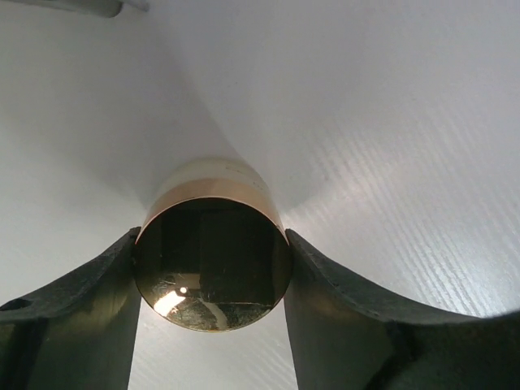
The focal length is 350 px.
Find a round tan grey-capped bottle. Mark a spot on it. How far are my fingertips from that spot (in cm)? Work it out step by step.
Where the fingertips would meet: at (213, 235), depth ~ 14.9 cm
Round tan grey-capped bottle: at (213, 255), depth ~ 11.9 cm
Forward = object depth - fingertip depth = 11.9 - 14.9 = -3.0 cm
Right of the fingertips ~ 0.0 cm
Down from the fingertips ~ 0.4 cm
Total distance = sqrt(forward**2 + right**2 + down**2) = sqrt((-3.0)**2 + 0.0**2 + 0.4**2) = 3.0 cm
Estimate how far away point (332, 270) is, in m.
0.10
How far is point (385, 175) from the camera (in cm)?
15.3
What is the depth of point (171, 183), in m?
0.16
